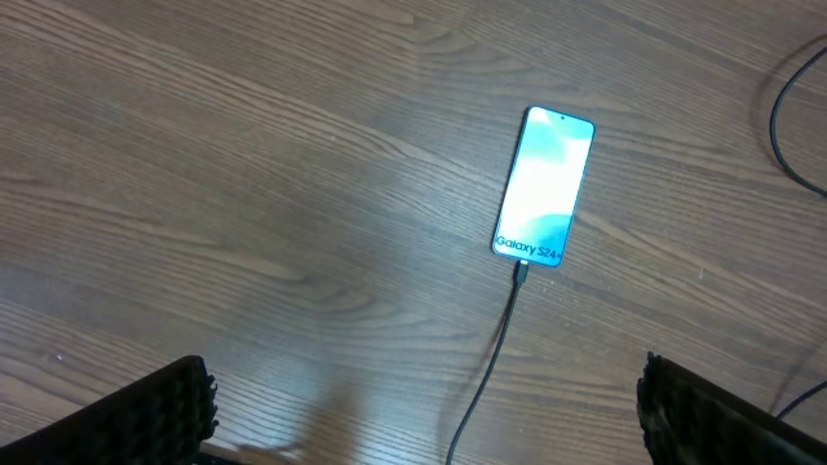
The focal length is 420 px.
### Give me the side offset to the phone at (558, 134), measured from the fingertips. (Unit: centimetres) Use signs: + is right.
14.8

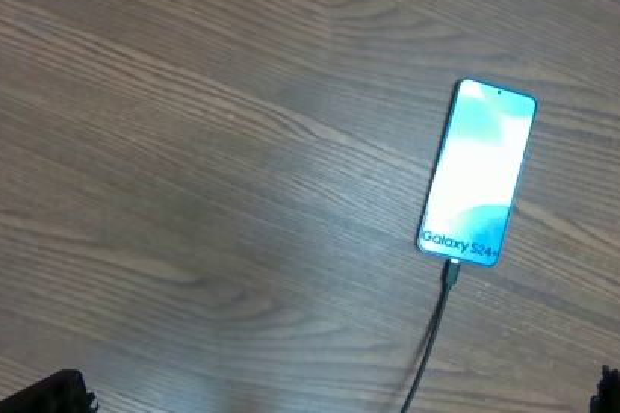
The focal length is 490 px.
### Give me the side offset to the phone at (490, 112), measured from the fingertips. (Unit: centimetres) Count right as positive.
14.2

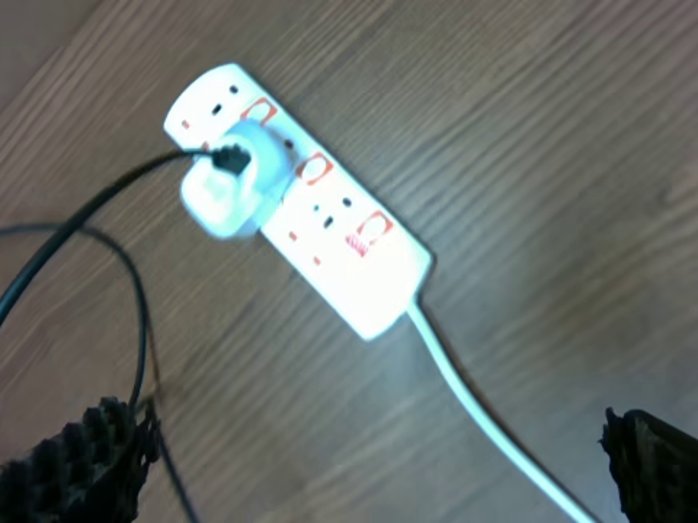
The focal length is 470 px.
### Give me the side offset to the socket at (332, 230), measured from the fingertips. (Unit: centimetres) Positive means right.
-3.6

